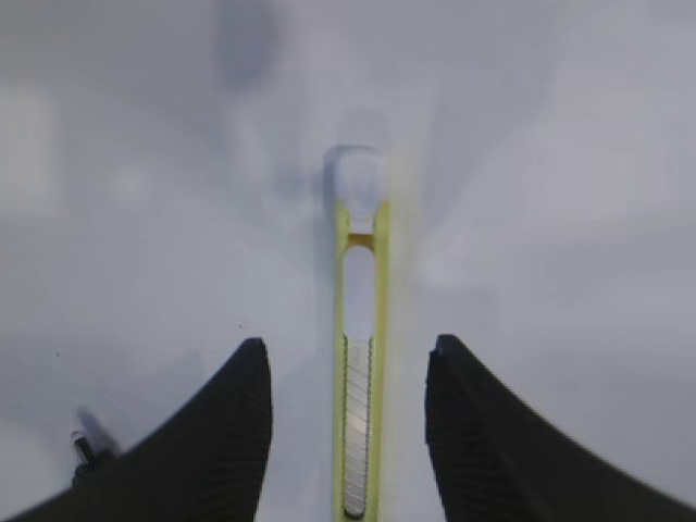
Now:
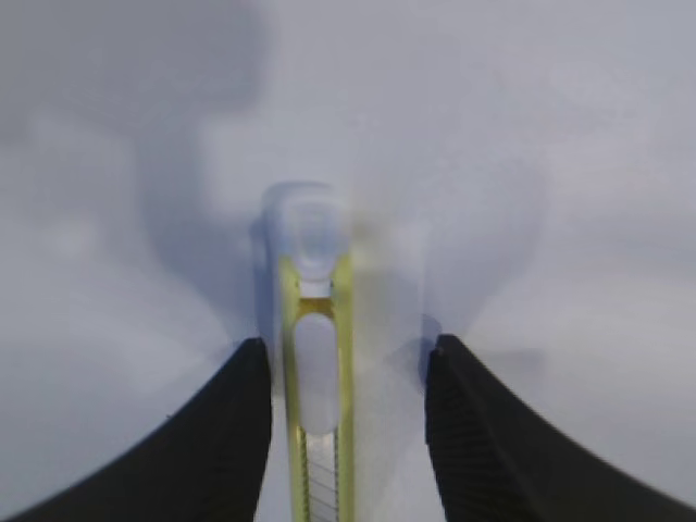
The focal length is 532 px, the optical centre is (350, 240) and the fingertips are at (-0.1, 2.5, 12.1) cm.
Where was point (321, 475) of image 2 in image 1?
[357, 378]
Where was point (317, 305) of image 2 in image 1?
[362, 239]
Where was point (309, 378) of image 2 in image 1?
[352, 297]
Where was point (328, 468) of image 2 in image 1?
[363, 373]
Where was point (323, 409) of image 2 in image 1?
[362, 322]
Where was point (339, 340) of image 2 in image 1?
[377, 270]
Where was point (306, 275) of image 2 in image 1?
[354, 216]
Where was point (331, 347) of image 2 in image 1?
[371, 273]
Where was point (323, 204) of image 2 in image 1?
[371, 161]
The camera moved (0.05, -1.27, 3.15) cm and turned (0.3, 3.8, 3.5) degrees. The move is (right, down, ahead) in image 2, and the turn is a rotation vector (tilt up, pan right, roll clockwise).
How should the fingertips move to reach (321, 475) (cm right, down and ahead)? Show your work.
Match in image 1: (357, 378)
Lens distortion: small
Corrected for the turn = (357, 378) rotated by (-0.3, -3.8, -3.5) degrees = (330, 381)
Disparity in y = 381 - 475 = -94 px
Pixels from centre = 381 - 240 = 141 px
Depth = (focal length * move down - pixels from centre * move ahead) / disparity = (532 * (-1.27) - 141 * 3.15) / (-94) = (-675.64 - 444.15) / (-94) = -1119.79 / (-94) = 11.9 cm
Right of the camera = (x - centre x) * depth / focal length = (321 - 350) * 11.9 / 532 = -0.6 cm
Down from the camera = (y - centre y) * depth / focal length = (475 - 240) * 11.9 / 532 = 5.3 cm
From the fingertips = (right, down, depth) - fingertips = (-0.6, 5.3, 11.9) - (-0.1, 2.5, 12.1) = (-0.5, 2.8, -0.2) cm
Would closing now pinch that exact spot? no
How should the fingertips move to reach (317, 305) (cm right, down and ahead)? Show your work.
Match in image 1: (362, 239)
Lens distortion: small
Corrected for the turn = (362, 239) rotated by (-0.3, -3.8, -3.5) degrees = (327, 242)
Disparity in y = 242 - 305 = -63 px
Pixels from centre = 242 - 240 = 2 px
Depth = (focal length * move down - pixels from centre * move ahead) / disparity = (532 * (-1.27) - 2 * 3.15) / (-63) = (-675.64 - 6.3) / (-63) = -681.94 / (-63) = 10.8 cm
Right of the camera = (x - centre x) * depth / focal length = (317 - 350) * 10.8 / 532 = -0.7 cm
Down from the camera = (y - centre y) * depth / focal length = (305 - 240) * 10.8 / 532 = 1.3 cm
From the fingertips = (right, down, depth) - fingertips = (-0.7, 1.3, 10.8) - (-0.1, 2.5, 12.1) = (-0.6, -1.2, -1.3) cm
Would closing now pinch that exact spot? maybe
